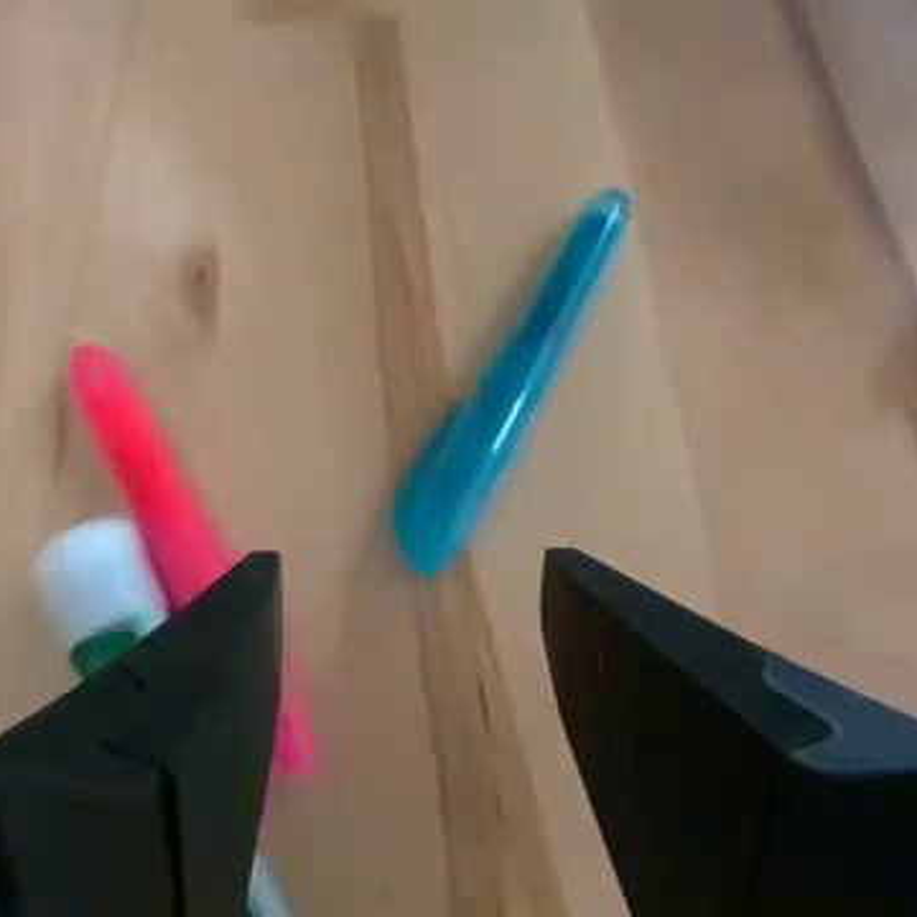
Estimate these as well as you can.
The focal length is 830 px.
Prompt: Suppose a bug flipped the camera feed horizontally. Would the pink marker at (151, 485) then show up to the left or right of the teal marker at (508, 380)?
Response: right

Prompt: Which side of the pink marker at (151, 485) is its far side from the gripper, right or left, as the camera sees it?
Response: left

